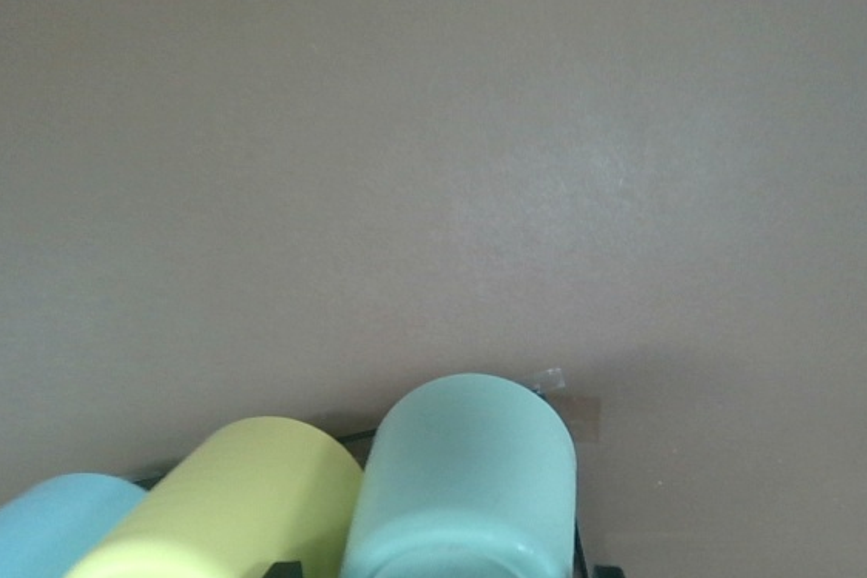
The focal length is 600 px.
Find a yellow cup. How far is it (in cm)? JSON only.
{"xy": [209, 537], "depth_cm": 14.7}
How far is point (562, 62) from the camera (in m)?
0.274
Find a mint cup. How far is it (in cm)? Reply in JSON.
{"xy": [466, 507], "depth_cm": 14.0}
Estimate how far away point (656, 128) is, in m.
0.277
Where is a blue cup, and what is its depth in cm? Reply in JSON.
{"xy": [54, 530], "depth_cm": 18.6}
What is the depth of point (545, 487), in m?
0.161
